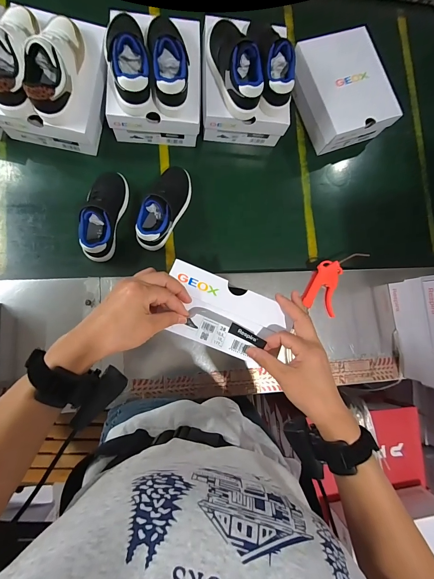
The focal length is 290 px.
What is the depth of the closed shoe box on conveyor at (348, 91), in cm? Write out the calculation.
Opposite edges: (318, 36), (363, 141)
Actual size across the line of sight ≈ 27.7 cm
Apparent size = sqrt((363 - 318)^2 + (141 - 36)^2) = 114 px
Depth = focal length * actual size / apparent size = 290 * 27.7 / 114 = 70.5 cm
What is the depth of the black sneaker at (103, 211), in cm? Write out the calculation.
Opposite edges: (116, 172), (92, 261)
Actual size across the line of sight ≈ 19.0 cm
Apparent size = sqrt((116 - 92)^2 + (261 - 172)^2) = 92 px
Depth = focal length * actual size / apparent size = 290 * 19.0 / 92 = 59.9 cm
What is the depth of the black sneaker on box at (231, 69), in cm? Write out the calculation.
Opposite edges: (217, 20), (255, 113)
Actual size across the line of sight ≈ 20.2 cm
Apparent size = sqrt((255 - 217)^2 + (113 - 20)^2) = 100 px
Depth = focal length * actual size / apparent size = 290 * 20.2 / 100 = 58.6 cm
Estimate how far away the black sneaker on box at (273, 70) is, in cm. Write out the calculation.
Opposite edges: (259, 22), (280, 108)
Actual size across the line of sight ≈ 18.1 cm
Apparent size = sqrt((280 - 259)^2 + (108 - 22)^2) = 89 px
Depth = focal length * actual size / apparent size = 290 * 18.1 / 89 = 59.0 cm
